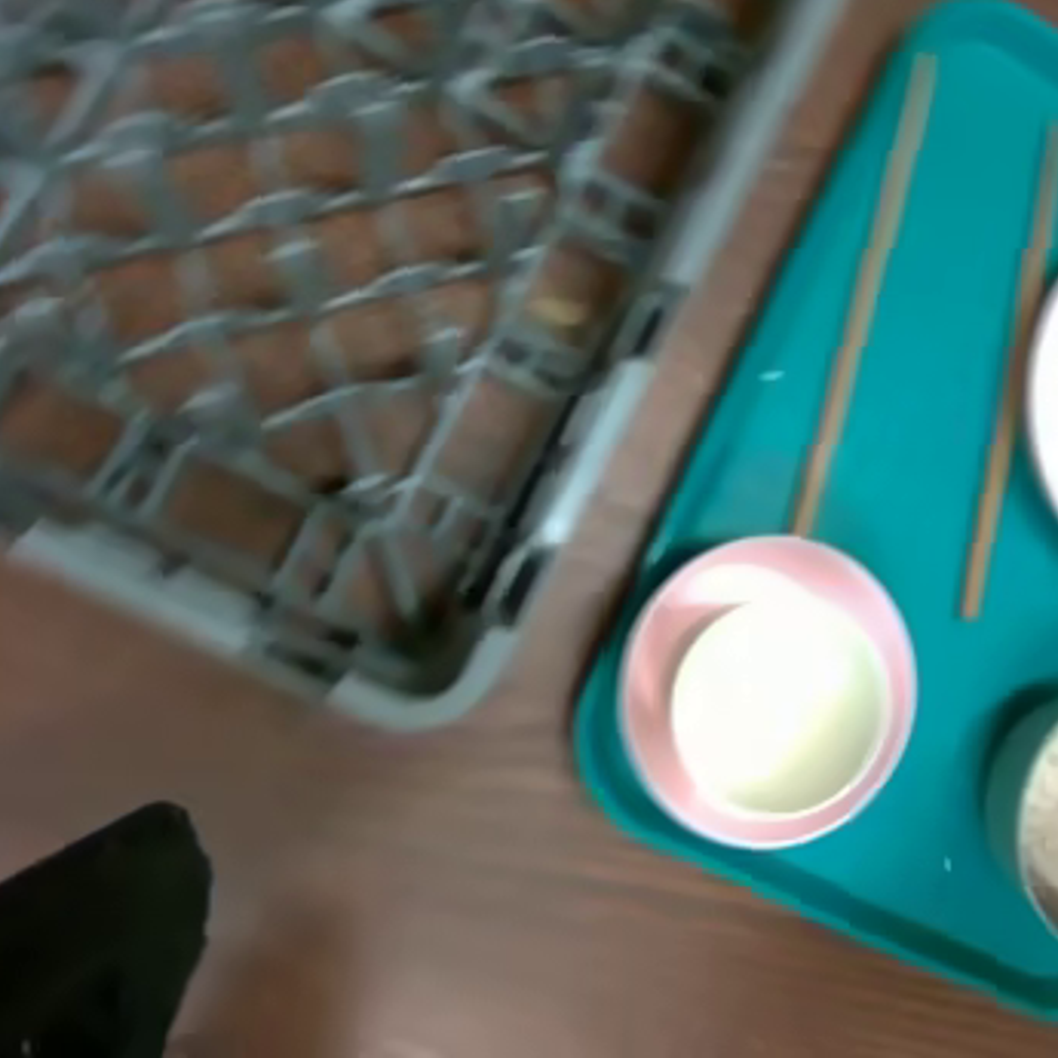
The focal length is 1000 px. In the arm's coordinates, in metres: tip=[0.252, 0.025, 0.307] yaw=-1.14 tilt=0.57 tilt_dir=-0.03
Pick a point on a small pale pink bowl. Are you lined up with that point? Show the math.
Small pale pink bowl: pixel (759, 568)
Spot straight below the gripper: (453, 643)
Error right in the picture ≈ 0.120 m
Error up in the picture ≈ 0.025 m
Picture right, in the arm's axes = (cos(yaw), sin(yaw)) = (cos(-1.14), sin(-1.14)) = (0.418, -0.909)
Picture up, in the arm's axes = (-sin(yaw), cos(yaw)) = (0.909, 0.418)
Move = error right * picture right + error up * picture up = 0.120 * (0.418, -0.909) + 0.025 * (0.909, 0.418) = (0.073, -0.099) m
New position = tip + move = (0.252, 0.025) + (0.073, -0.099) = (0.325, -0.074) m
Distance to move = sqrt(0.073^2 + (-0.099)^2) = 0.123 m
Lined up (within 0.02 m)? 0.123 >= 0.02, so no
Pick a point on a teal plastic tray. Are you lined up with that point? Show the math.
Teal plastic tray: pixel (893, 878)
Spot straight below the gripper: (453, 643)
Error right in the picture ≈ 0.203 m
Error up in the picture ≈ -0.114 m
Picture right, in the arm's axes = (cos(yaw), sin(yaw)) = (cos(-1.14), sin(-1.14)) = (0.418, -0.909)
Picture up, in the arm's axes = (-sin(yaw), cos(yaw)) = (0.909, 0.418)
Move = error right * picture right + error up * picture up = 0.203 * (0.418, -0.909) + (-0.114) * (0.909, 0.418) = (-0.019, -0.232) m
New position = tip + move = (0.252, 0.025) + (-0.019, -0.232) = (0.233, -0.207) m
Distance to move = sqrt((-0.019)^2 + (-0.232)^2) = 0.233 m
Lined up (within 0.02 m)? 0.233 >= 0.02, so no
